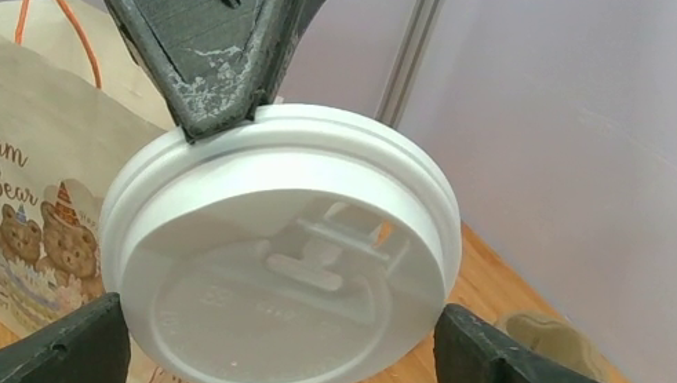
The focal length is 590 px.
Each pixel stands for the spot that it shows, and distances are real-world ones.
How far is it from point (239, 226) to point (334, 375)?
0.174 feet

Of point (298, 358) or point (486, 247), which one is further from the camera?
point (486, 247)

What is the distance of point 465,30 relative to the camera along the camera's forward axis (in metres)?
0.926

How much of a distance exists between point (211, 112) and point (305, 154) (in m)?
0.021

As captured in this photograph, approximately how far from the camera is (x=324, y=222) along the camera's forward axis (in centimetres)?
12.1

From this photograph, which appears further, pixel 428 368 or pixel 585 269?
pixel 585 269

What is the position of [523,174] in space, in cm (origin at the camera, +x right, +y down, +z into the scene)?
(25.4, -2.2, 83.8)

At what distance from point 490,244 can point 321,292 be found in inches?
31.18

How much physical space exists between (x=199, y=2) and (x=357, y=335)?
88mm

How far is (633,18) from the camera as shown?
27.94 inches

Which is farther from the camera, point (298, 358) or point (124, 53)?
point (124, 53)

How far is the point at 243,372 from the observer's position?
14.7 centimetres

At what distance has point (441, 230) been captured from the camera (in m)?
0.135

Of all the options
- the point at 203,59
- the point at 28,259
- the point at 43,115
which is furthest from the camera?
the point at 28,259

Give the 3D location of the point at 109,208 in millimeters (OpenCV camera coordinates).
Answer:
(-50, 4, 128)

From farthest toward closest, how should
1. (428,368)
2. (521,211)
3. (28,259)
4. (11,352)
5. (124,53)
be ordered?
(521,211)
(428,368)
(28,259)
(124,53)
(11,352)

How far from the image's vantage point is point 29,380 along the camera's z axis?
90 millimetres

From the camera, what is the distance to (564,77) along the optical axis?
0.784 meters

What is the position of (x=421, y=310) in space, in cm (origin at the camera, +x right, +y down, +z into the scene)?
(1.9, 2.8, 13.9)

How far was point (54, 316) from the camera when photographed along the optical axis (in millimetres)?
457

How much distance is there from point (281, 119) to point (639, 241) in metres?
0.685

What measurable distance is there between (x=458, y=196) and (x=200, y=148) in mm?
850

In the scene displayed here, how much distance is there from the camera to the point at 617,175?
0.724 meters
